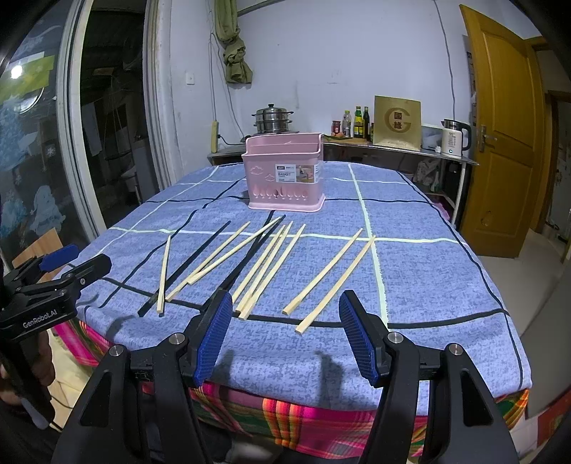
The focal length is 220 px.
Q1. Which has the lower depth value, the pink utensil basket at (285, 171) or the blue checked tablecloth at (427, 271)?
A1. the blue checked tablecloth

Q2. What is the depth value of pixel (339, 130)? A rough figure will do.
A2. 1511 mm

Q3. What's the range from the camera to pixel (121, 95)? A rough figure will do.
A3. 1851 mm

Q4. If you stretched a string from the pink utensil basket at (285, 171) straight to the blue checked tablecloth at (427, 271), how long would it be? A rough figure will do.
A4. 281 mm

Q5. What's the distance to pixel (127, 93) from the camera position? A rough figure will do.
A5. 1864 mm

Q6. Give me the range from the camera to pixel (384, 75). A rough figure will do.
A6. 1181 mm

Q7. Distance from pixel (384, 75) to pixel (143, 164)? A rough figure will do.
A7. 2166 mm

